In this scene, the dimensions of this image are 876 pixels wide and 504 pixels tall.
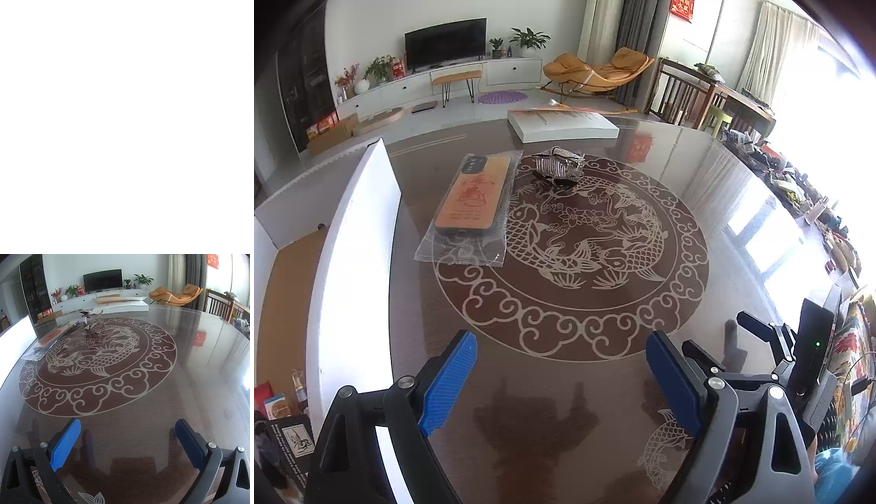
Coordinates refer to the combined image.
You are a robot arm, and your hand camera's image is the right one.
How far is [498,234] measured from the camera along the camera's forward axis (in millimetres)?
252

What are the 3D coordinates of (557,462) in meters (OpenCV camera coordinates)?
(-0.001, 0.154, 0.144)

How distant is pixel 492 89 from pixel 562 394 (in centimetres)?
286.3

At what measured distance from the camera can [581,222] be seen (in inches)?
11.25

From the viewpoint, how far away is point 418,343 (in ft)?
0.60

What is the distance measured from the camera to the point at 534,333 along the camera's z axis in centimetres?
20.4

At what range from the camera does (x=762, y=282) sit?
0.892 ft

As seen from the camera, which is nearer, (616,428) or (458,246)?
(616,428)

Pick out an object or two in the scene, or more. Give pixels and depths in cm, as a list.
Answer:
- bagged phone case (474,193): 27.8 cm

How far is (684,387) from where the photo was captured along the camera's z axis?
0.231 ft

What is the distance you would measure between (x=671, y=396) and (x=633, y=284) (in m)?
0.17

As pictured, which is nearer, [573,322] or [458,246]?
[573,322]

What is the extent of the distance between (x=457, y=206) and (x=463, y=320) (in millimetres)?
142

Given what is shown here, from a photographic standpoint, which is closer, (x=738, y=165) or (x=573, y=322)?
(x=573, y=322)

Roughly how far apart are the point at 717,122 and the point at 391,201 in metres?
2.46

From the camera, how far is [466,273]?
0.23 m

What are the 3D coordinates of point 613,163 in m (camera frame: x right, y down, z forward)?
(0.095, -0.184, 0.379)

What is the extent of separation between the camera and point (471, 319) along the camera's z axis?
0.670 feet
